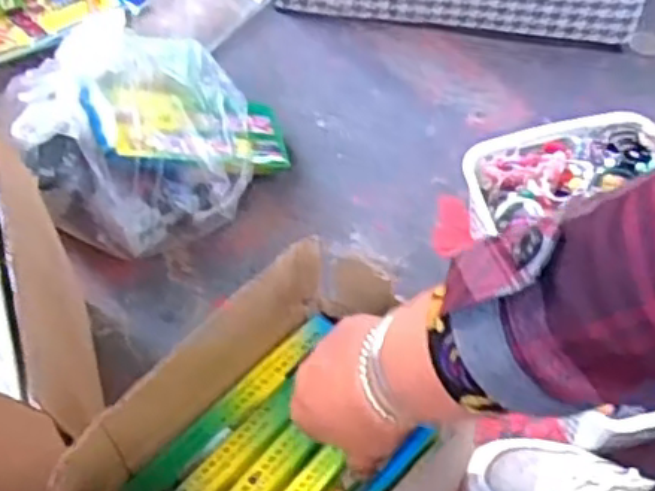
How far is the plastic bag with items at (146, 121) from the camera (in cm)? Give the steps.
Edges: (68, 34), (230, 219)
Real span ≈ 22.3 cm
Span in pixels = √((230 - 68)² + (219 - 34)²) = 246 px
Focal length ≈ 880 px
Depth = focal length · real span / span in pixels = 880 · 22.3 / 246 = 79.8 cm
